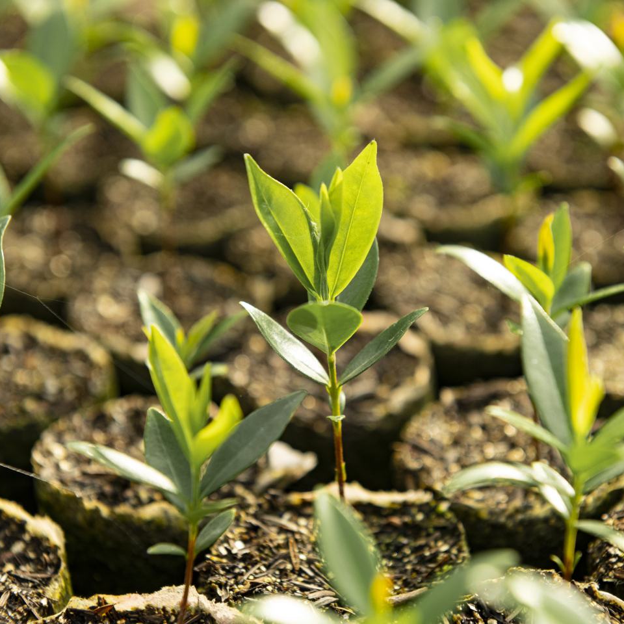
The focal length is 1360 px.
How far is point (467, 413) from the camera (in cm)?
35.6
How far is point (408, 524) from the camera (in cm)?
31.4
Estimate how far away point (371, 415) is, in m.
0.35
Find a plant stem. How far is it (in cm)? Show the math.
Position in the image: (336, 425)
Opposite edges: (330, 353), (343, 502)
Size in pixels = √((343 − 330)² + (502 − 353)²) = 150 px
Real size ≈ 3.1 cm
Distance from the camera = focal length × real size / size in pixels = 1360 × 3.1 / 150 = 28.1 cm
